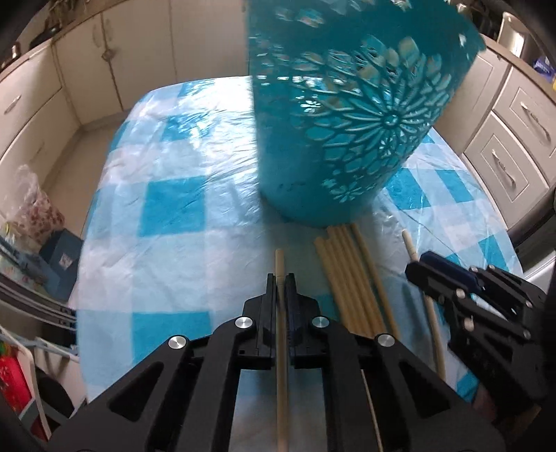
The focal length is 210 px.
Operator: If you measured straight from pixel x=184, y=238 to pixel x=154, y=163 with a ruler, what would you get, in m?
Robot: 0.090 m or so.
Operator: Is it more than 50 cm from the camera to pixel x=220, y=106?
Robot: No.
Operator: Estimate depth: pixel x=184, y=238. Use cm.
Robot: 14.0 cm, roughly.
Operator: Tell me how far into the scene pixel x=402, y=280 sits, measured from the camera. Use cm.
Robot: About 13.9 cm from the camera.
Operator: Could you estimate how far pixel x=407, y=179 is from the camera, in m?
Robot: I'd estimate 0.201 m.
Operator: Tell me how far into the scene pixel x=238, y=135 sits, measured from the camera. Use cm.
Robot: About 20.6 cm.
